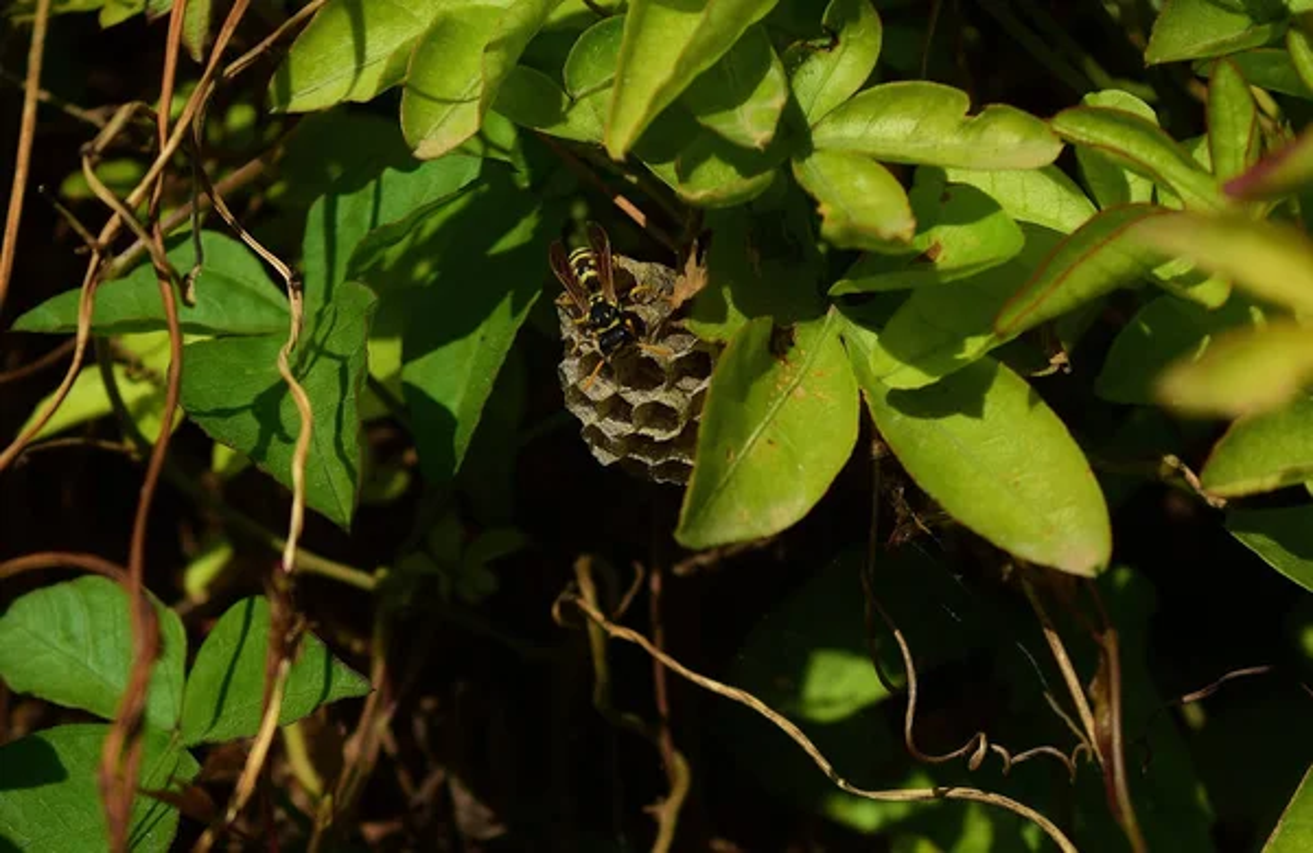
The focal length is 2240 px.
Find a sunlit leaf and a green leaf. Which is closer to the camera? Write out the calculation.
Sunlit leaf: at (994, 460), depth ≈ 26.6 cm
Green leaf: at (458, 305), depth ≈ 31.7 cm
Comparison: 26.6 < 31.7
Answer: sunlit leaf
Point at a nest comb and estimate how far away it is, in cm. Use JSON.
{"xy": [640, 381], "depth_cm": 29.9}
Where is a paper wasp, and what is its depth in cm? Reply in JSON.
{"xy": [598, 296], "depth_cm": 29.2}
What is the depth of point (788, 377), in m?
0.275
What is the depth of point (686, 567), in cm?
36.9
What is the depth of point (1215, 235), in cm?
20.5
